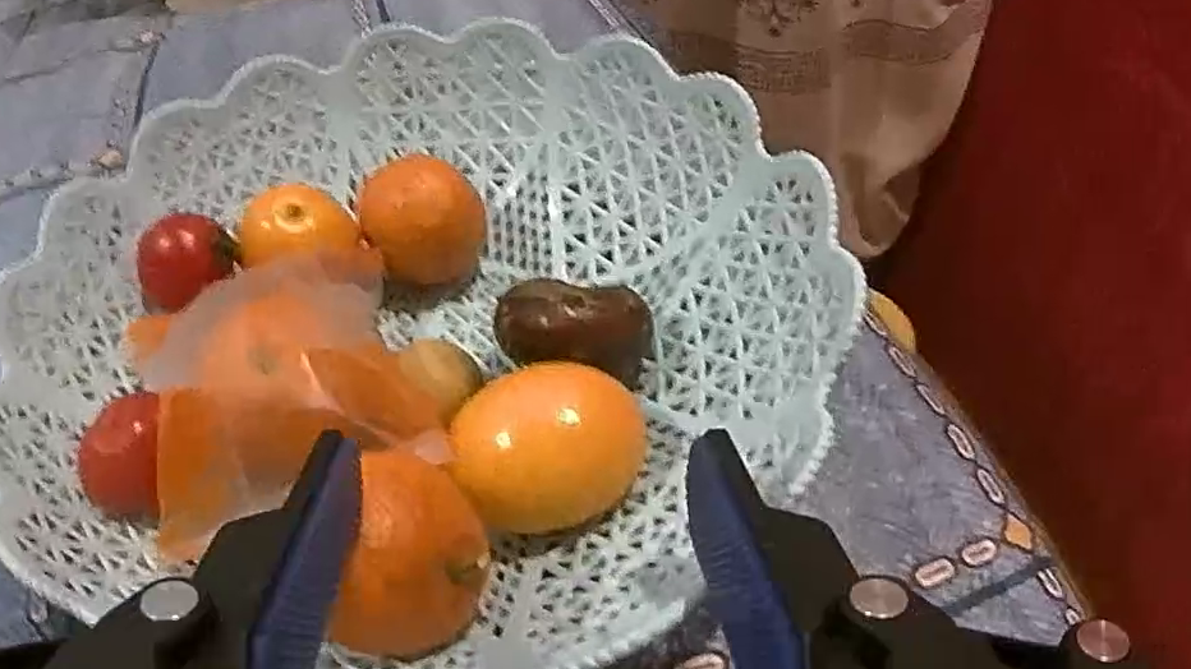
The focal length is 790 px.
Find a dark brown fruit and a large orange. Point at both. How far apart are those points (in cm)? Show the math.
Dark brown fruit: pixel (571, 327), depth ≈ 18.5 cm
Large orange: pixel (405, 554), depth ≈ 12.7 cm
Gap in the image plane ≈ 4.7 cm
Depth gap = 18.5 − 12.7 = 5.8 cm
Distance = √(gap in the image plane² + depth gap²) = √(4.7² + 5.8²) = 7.5 cm
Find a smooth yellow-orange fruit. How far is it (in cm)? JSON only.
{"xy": [546, 448], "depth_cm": 15.7}
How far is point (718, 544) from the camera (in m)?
0.100
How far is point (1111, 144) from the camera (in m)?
0.708
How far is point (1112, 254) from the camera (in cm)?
71.9
